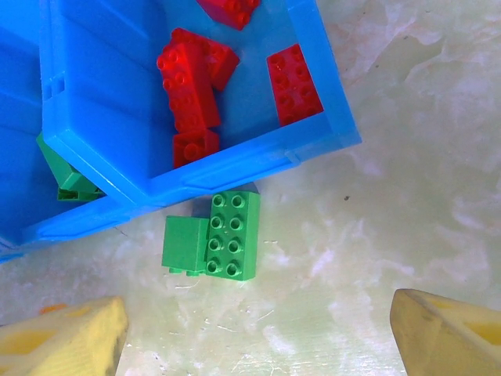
If a scanner bar swept this photo starting at its right side, which would it pass over sooner, the green lego seen at (70, 179) or the red lego seen at (193, 145)? Answer in JSON.
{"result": "the red lego"}

If the green lego seen at (70, 179) slid into the green brick seen at (232, 244), which way would the green brick seen at (232, 244) get knocked from the camera's view, left or right? Answer in JSON.
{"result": "right"}

Zoomed in at the top of this image and scrolling down, which of the red lego seen at (193, 145) or the green brick seen at (232, 244) comes into view first? Answer in JSON.
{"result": "the red lego"}

